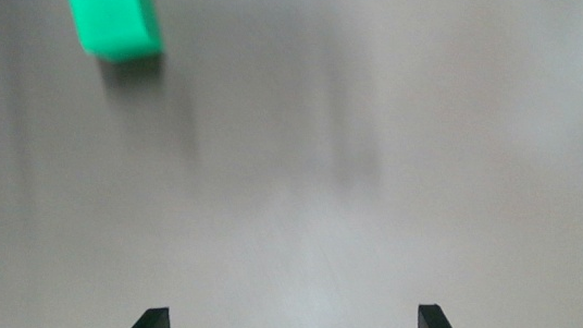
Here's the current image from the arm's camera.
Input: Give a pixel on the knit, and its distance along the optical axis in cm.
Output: I can't find the knit in this picture.
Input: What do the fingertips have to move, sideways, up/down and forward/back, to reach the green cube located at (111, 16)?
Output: 10.0 cm to the left, 12.8 cm up and 7.3 cm forward
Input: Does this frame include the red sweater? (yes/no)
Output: No
